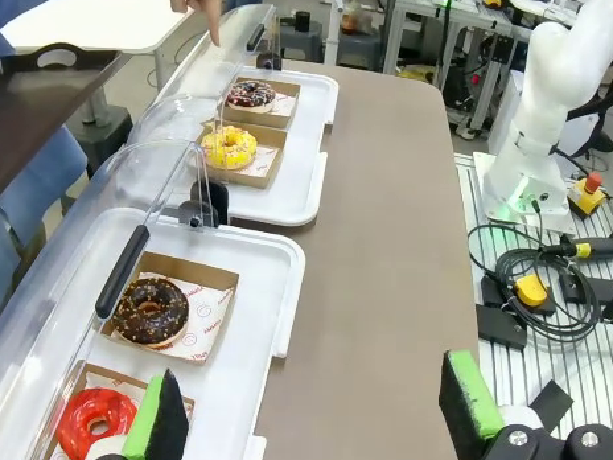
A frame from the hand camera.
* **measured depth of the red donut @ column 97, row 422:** 430mm.
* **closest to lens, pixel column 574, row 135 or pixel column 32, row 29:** Pixel column 32, row 29.
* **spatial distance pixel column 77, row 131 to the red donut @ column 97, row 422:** 1476mm.
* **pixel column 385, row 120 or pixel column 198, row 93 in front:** Pixel column 198, row 93.
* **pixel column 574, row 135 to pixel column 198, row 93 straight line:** 2070mm.
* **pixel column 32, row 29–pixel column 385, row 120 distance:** 1086mm.
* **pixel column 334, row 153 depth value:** 838mm.
